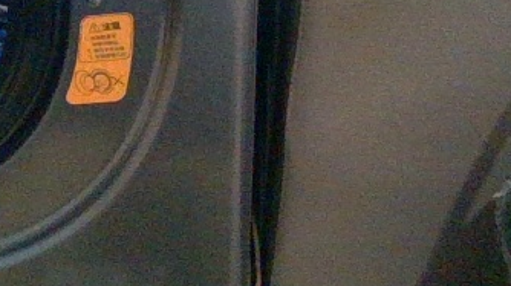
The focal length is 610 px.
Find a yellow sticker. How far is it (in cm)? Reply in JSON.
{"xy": [101, 74], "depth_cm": 35.8}
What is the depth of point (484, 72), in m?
0.353
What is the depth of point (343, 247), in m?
0.441
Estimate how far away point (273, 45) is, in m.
0.374
